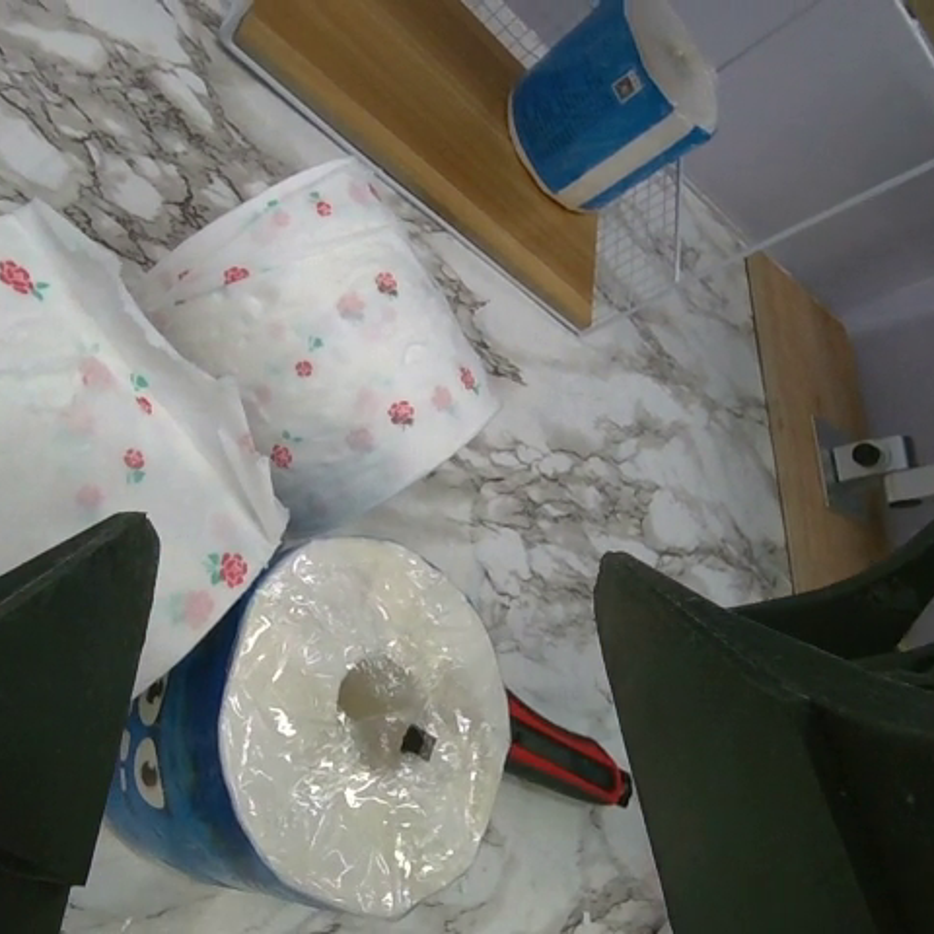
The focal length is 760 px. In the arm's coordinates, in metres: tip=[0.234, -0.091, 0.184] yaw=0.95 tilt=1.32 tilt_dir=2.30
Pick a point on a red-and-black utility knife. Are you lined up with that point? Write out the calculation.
Red-and-black utility knife: pixel (561, 759)
Where the gripper would land, going straight down: (209, 621)
Offset right in the image ~ 0.253 m
Offset up in the image ~ -0.033 m
Image right, in the arm's axes = (cos(yaw), sin(yaw)) = (cos(0.95), sin(0.95)) = (0.582, 0.813)
Image up, in the arm's axes = (-sin(yaw), cos(yaw)) = (-0.813, 0.582)
Move = offset right * image right + offset up * image up = 0.253 * (0.582, 0.813) + (-0.033) * (-0.813, 0.582) = (0.174, 0.186) m
New position = tip + move = (0.234, -0.091) + (0.174, 0.186) = (0.408, 0.095) m
Length of the move = sqrt(0.174**2 + 0.186**2) = 0.255 m
Lined up (within 0.02 m)? 0.255 >= 0.02, so no
